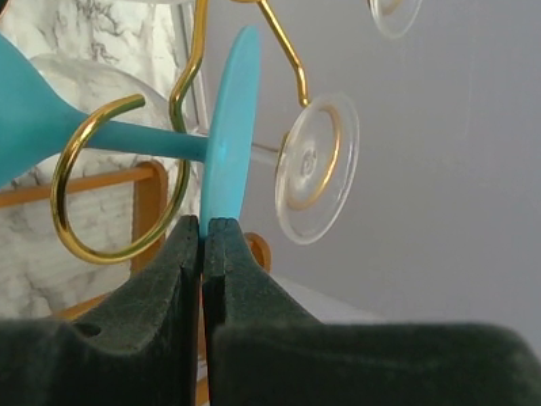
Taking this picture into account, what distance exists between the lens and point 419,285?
23.57 inches

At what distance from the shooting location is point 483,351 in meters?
0.035

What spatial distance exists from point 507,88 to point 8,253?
0.447 metres

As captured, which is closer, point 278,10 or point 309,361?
point 309,361

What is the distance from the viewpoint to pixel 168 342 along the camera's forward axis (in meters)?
0.066

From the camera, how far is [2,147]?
0.149 metres

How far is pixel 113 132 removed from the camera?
0.154 metres

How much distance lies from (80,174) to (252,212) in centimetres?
25.1

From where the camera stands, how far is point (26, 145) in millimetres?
152

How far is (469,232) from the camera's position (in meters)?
0.531

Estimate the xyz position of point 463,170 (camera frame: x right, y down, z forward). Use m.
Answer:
(0.176, -0.031, 0.501)

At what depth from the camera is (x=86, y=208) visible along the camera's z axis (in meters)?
0.519

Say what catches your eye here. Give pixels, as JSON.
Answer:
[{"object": "clear glass", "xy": [315, 167]}, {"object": "ring", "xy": [58, 200]}]

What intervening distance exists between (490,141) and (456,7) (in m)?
0.120

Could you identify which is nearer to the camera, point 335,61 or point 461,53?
point 461,53

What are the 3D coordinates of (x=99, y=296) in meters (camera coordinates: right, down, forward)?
(-0.182, 0.099, 0.564)

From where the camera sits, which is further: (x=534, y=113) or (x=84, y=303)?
(x=84, y=303)

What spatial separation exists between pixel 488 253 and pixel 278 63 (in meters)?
0.280
